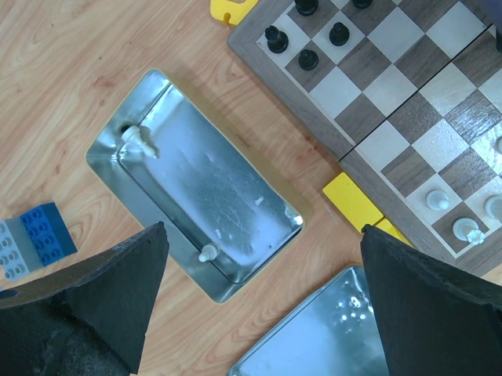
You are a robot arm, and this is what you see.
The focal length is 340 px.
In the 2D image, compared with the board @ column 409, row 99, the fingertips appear lower.
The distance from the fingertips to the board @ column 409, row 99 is 7.2 inches.
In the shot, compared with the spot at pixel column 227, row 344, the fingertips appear higher.
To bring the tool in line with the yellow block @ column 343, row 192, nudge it right.
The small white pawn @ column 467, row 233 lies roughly 6.8 inches from the fingertips.
